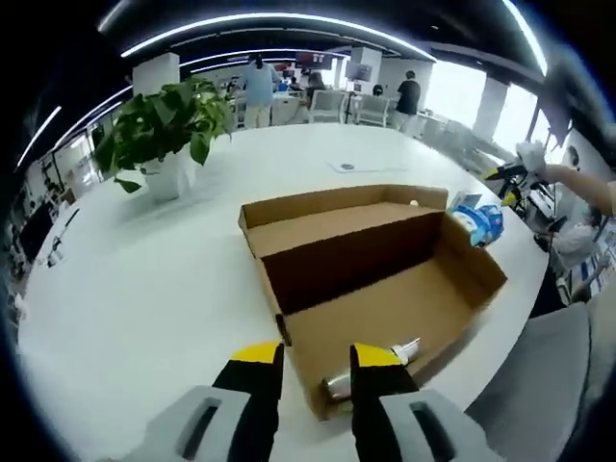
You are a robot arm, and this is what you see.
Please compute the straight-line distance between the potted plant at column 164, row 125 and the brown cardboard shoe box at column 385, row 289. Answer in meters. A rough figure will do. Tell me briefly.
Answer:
It's about 0.48 meters.
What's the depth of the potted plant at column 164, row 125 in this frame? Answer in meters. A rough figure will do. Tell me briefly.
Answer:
0.24 meters or so.
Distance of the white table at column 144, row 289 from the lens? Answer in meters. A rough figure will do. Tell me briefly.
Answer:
Depth: 0.24 meters.
